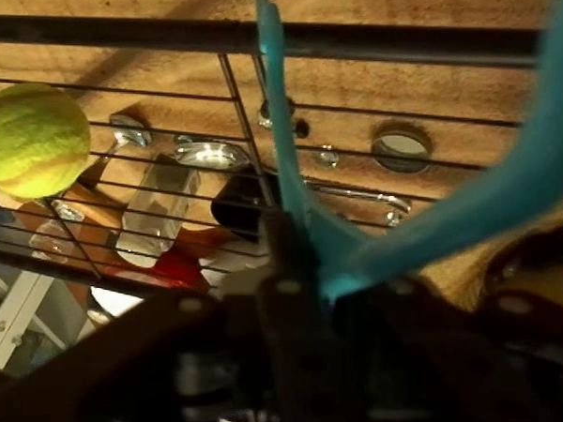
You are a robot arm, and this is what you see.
Prompt: From where this photo was taken, how far away is point (125, 191)?
Response: 73 cm

Prompt: Does point (300, 398) lie farther from the camera than the rack rod seen at (38, 33)? (Y/N)
Response: N

Prompt: Find the depth of point (521, 268).
Response: 34 cm

